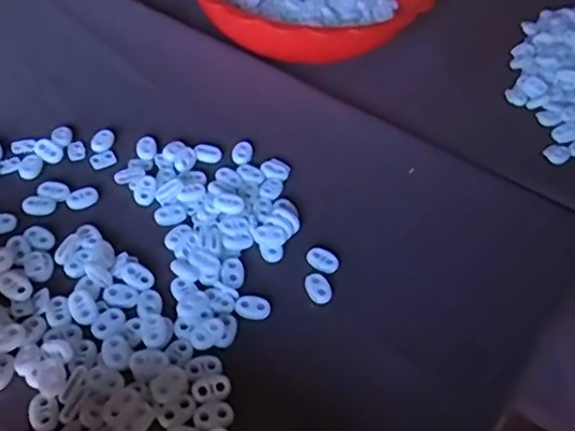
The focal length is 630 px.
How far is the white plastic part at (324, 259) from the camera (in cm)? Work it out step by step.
Edge pixels: (307, 252), (338, 268)
Real size ≈ 2.4 cm
Size in the image = √((338 - 307)² + (268 - 252)²) = 35 px
Distance from the camera = focal length × real size / size in the image = 630 × 2.4 / 35 = 43.2 cm
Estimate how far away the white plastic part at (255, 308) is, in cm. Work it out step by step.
Edge pixels: (234, 307), (271, 307)
Real size ≈ 2.3 cm
Size in the image = 271 - 234 = 37 px
Distance from the camera = focal length × real size / size in the image = 630 × 2.3 / 37 = 39.2 cm
